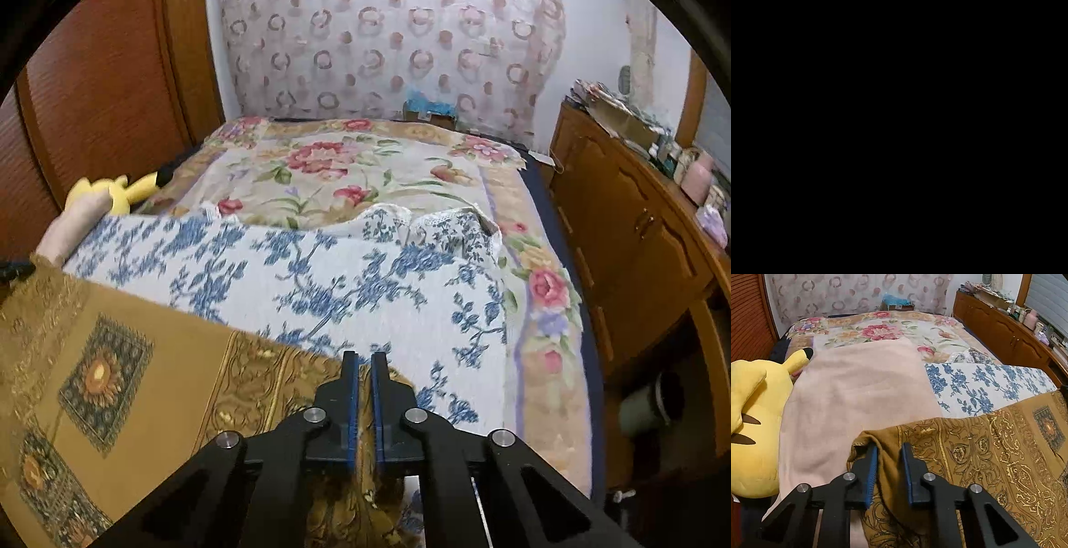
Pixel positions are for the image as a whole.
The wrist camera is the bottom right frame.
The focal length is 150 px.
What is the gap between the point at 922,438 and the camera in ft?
0.416

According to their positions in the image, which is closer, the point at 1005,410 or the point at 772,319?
the point at 1005,410

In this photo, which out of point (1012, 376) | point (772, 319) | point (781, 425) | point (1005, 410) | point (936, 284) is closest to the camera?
point (781, 425)

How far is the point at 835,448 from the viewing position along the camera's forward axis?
4.69 inches

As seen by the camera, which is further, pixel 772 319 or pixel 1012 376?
pixel 772 319

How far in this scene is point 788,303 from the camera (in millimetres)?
1084

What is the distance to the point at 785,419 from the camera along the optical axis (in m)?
0.129

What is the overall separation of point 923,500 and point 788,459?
0.121 metres

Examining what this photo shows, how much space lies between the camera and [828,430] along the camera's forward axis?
12.6 cm

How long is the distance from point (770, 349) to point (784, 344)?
112 mm

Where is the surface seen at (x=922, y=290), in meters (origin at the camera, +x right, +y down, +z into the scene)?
(0.309, -1.456, 1.451)

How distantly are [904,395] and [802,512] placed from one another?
0.128 meters

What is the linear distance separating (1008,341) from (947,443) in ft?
5.278

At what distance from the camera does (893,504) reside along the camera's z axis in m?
0.095

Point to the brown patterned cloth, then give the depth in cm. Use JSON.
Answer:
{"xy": [1005, 462], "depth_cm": 14.0}

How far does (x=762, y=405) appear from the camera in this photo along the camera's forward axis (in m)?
0.259

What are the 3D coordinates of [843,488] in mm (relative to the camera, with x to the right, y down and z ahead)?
(-27, 39, 66)

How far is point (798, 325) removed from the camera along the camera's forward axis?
797mm
